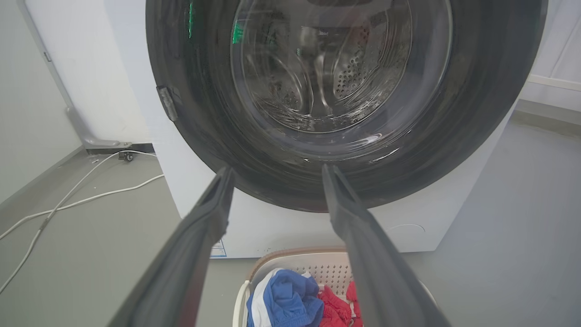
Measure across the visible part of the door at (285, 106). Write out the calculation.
Actual size ≈ 48.1 cm
Endpoints: (164, 106), (510, 106)
Size in pixels = 510 - 164 = 346 px
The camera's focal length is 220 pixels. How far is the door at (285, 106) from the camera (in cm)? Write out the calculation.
Depth = focal length * actual size / size in pixels = 220 * 48.1 / 346 = 30.6 cm
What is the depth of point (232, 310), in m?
0.481
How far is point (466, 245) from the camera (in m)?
0.600
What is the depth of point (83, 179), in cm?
90.7
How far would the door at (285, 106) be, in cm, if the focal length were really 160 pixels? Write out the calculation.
Depth = focal length * actual size / size in pixels = 160 * 48.1 / 346 = 22.2 cm
